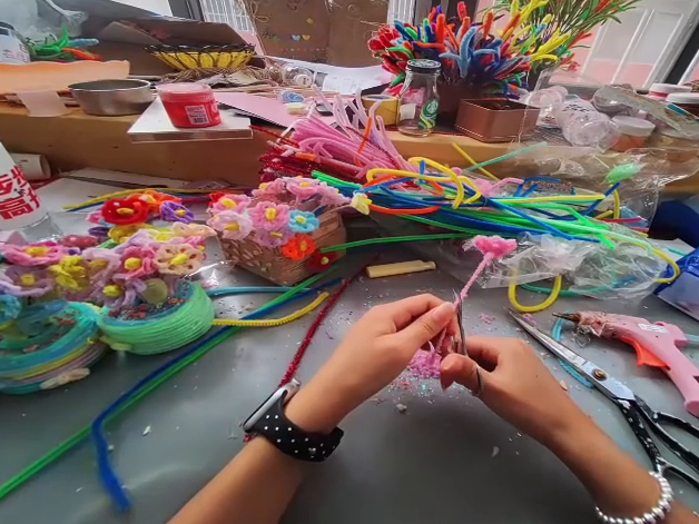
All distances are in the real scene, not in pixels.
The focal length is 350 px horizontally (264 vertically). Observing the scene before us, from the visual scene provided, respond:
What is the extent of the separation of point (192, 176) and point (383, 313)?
537 mm

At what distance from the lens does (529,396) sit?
0.734ft

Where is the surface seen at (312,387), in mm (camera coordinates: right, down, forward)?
(-17, 92, 232)

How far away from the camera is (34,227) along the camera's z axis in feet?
1.45

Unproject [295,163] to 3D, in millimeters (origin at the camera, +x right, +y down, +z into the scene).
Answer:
(-62, -155, 411)

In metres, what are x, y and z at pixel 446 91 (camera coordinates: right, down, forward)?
(0.154, -0.361, 0.489)

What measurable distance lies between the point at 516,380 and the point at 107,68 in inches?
30.12

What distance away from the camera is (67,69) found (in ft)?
1.69

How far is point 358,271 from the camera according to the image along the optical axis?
42.6 centimetres

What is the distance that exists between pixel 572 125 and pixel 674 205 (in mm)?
264

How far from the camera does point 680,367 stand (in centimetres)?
29.4

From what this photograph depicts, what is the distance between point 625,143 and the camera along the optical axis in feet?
1.41

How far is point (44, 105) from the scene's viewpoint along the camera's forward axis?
1.739 ft

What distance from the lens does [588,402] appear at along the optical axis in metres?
0.30

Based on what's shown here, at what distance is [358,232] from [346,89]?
0.46 m

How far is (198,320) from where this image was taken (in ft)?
1.13
